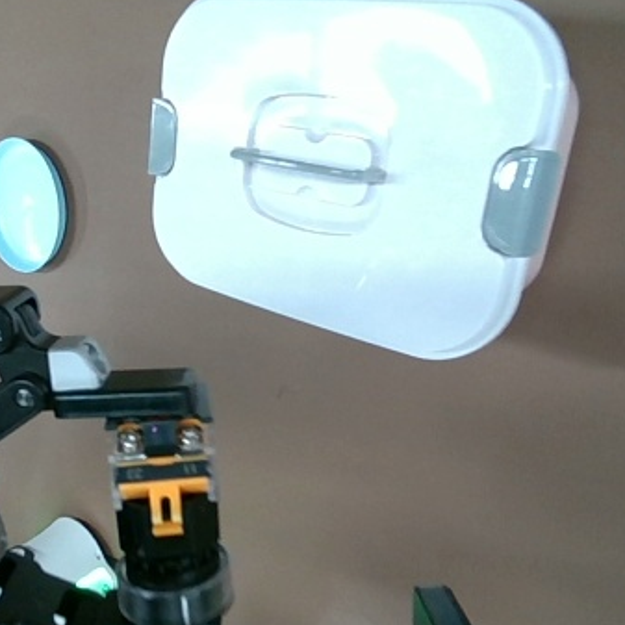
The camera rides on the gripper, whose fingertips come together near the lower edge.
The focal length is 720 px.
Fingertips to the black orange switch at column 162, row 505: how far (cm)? 3 cm.
